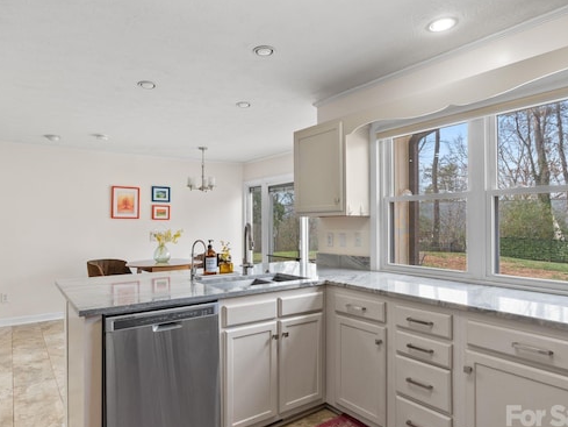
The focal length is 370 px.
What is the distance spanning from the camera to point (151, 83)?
2.83m

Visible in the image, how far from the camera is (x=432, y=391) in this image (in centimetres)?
197

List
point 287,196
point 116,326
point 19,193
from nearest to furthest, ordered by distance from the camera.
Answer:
1. point 116,326
2. point 19,193
3. point 287,196

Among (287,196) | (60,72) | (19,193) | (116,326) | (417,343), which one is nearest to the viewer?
(116,326)

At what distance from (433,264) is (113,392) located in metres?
2.26

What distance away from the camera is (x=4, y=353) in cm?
349

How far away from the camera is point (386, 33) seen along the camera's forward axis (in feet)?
7.34

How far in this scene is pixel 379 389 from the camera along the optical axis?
2.22 m

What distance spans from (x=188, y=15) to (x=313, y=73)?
3.58ft

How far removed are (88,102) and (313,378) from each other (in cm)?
292

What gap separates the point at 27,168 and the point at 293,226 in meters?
3.75

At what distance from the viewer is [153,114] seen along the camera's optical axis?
3603 millimetres

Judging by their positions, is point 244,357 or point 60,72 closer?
point 244,357

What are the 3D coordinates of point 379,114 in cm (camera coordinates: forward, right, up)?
(274, 67, 70)

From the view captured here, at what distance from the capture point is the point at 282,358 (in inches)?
90.4

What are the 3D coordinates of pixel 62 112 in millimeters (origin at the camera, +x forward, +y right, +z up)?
(3426, -2126, 966)

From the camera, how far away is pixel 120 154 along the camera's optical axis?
536cm

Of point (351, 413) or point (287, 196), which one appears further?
point (287, 196)

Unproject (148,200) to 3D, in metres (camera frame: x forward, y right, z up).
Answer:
(5.63, -2.12, 0.20)

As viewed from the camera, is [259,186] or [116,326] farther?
[259,186]

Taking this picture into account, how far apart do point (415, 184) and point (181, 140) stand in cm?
297

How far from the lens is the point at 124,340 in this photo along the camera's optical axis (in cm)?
166

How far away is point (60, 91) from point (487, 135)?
10.4 ft
